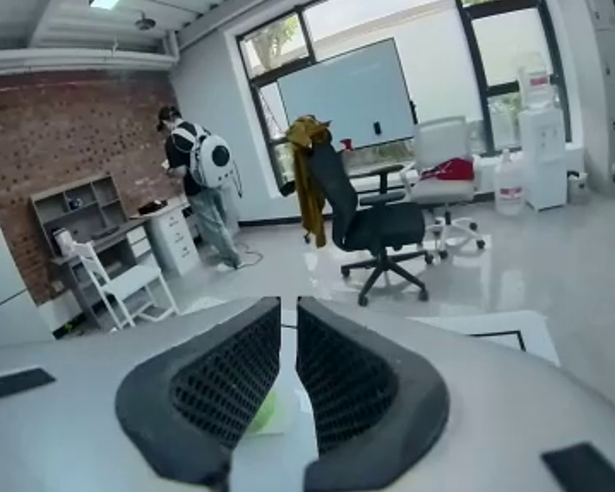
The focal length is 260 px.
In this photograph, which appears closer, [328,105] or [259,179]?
[328,105]

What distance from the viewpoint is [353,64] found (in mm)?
1854

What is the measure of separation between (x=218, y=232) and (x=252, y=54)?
229.3 cm

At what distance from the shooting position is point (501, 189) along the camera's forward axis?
1.963 meters

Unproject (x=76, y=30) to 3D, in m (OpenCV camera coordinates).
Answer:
(-2.389, -2.045, 1.429)

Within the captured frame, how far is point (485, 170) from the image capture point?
2.220m

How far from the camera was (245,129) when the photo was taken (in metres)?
2.929

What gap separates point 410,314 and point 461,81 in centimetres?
229.0

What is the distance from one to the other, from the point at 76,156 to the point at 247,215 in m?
2.217

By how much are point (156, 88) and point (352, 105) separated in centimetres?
270.0

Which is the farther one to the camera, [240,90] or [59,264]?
[240,90]

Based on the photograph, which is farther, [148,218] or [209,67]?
[209,67]

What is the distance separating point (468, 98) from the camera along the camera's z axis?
7.031ft

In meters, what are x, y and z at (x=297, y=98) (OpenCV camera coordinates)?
(-0.081, -1.377, 2.172)

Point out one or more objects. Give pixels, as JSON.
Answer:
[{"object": "person", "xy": [191, 163]}, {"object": "office chair", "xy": [367, 222]}]

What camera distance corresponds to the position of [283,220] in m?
3.341

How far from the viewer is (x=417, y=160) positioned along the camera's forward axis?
2007 millimetres

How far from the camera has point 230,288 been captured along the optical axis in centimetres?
224.4
